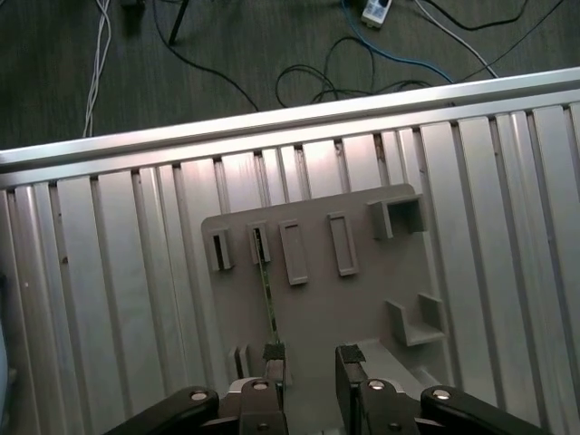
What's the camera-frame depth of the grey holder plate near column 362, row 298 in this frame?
about 341mm
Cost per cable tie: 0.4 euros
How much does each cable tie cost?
Each cable tie costs 0.4 euros.
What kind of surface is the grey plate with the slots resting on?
It is resting on a ridged, silvery metal surface.
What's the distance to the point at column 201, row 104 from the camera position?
about 1191mm
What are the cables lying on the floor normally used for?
They are normally used to carry power or data between devices.
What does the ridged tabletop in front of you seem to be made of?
Metal, probably aluminium
